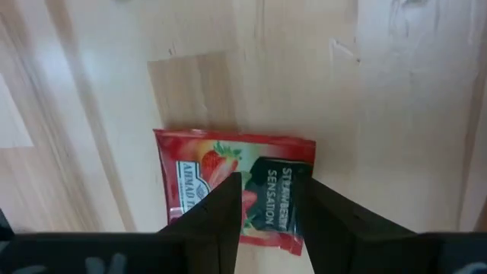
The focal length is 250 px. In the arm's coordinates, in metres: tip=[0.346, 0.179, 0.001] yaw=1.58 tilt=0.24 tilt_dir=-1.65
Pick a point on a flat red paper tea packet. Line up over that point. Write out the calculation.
Flat red paper tea packet: at (214, 166)
Where the gripper would land: (266, 181)
Gap right in the picture: about -0.024 m
Gap up in the picture: about 0.006 m
Picture right, in the arm's axes = (cos(yaw), sin(yaw)) = (cos(1.58), sin(1.58)) = (-0.009, 1.000)
Picture up, in the arm's axes = (-sin(yaw), cos(yaw)) = (-1.000, -0.009)
Move = gap right * picture right + gap up * picture up = -0.024 * (-0.009, 1.000) + 0.006 * (-1.000, -0.009) = (-0.006, -0.024) m
Goal = tip + move = (0.346, 0.179) + (-0.006, -0.024) = (0.340, 0.155) m
Length of the move = sqrt((-0.006)^2 + (-0.024)^2) = 0.025 m
Lined up to begin with (within 0.02 m)? 0.025 >= 0.02, so no
